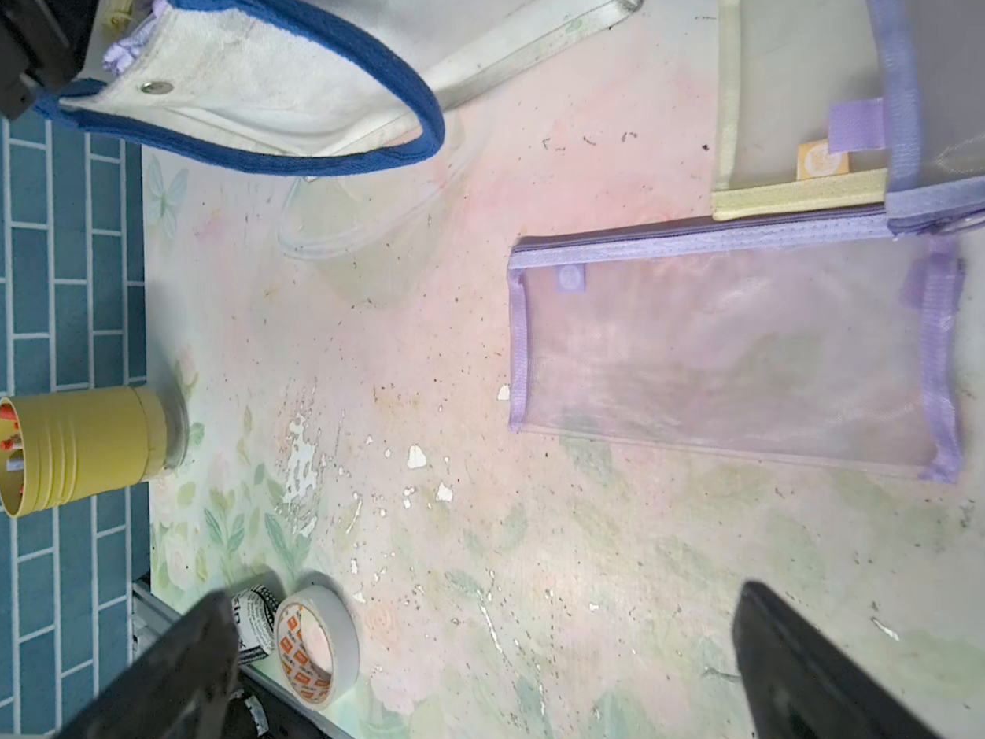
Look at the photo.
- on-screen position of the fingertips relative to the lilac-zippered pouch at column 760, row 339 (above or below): below
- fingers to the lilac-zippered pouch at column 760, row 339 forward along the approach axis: 7.1 inches
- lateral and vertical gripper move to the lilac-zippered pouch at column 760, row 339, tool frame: right: 5.9 inches and down: 2.0 inches
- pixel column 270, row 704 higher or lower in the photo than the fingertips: lower
